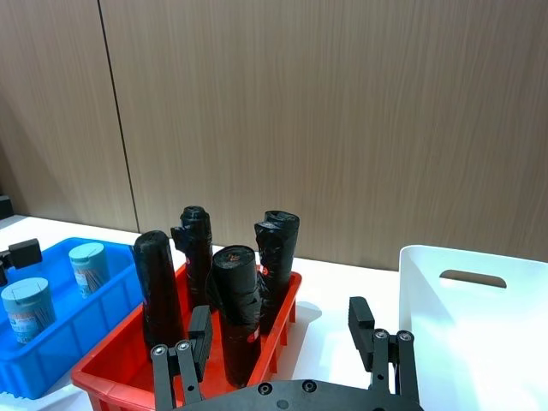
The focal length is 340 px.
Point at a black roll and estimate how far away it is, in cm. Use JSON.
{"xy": [163, 324], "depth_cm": 39.0}
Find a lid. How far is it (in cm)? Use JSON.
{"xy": [29, 290], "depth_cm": 41.1}
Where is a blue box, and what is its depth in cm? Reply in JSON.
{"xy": [31, 367], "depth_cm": 35.3}
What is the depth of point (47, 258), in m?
0.533
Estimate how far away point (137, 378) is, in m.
0.395
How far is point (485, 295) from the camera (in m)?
0.442
